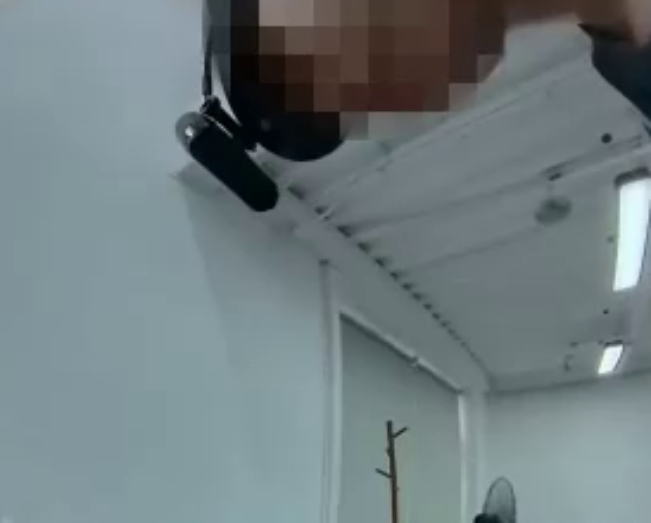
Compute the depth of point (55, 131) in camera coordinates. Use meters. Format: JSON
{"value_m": 1.270}

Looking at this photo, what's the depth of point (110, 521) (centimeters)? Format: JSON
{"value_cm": 86.0}

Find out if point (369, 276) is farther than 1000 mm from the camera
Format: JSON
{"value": true}

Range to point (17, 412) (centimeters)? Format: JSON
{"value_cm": 75.1}

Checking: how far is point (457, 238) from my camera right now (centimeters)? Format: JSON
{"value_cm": 307.3}

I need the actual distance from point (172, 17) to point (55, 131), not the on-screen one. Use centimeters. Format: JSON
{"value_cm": 173.2}

